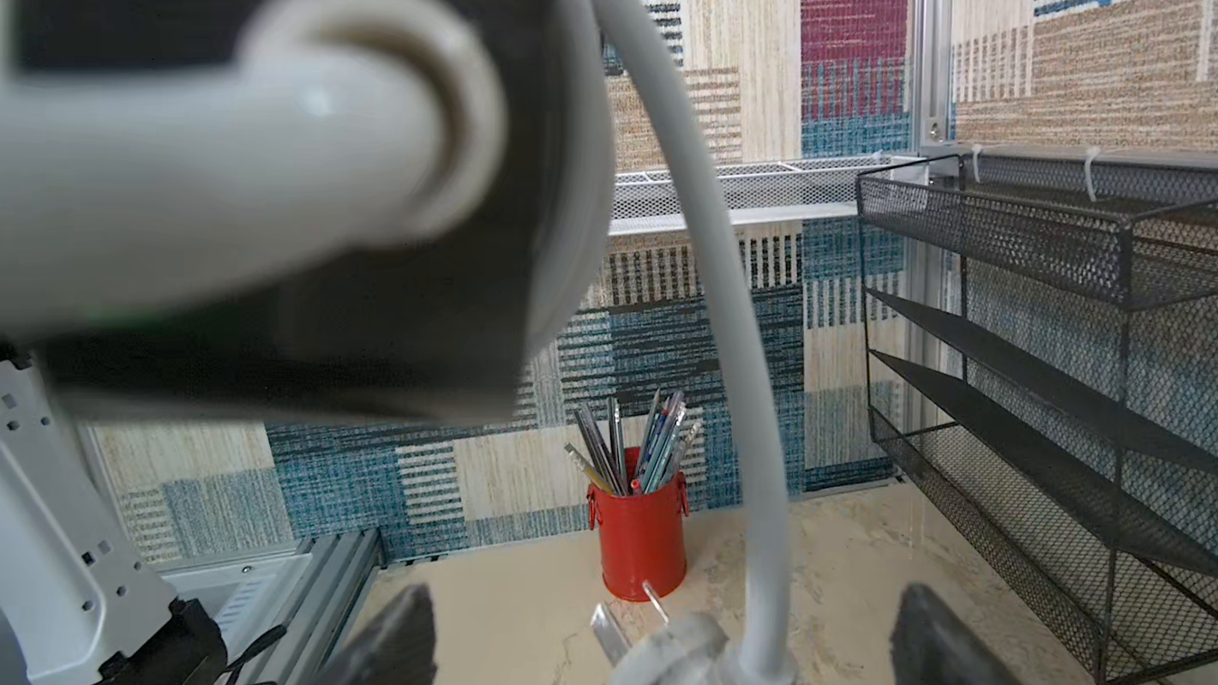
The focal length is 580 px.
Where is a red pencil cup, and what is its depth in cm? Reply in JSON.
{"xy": [639, 524], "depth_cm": 57.9}
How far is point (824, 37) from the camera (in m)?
0.68
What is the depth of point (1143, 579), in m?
0.47
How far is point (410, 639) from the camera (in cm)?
8.4
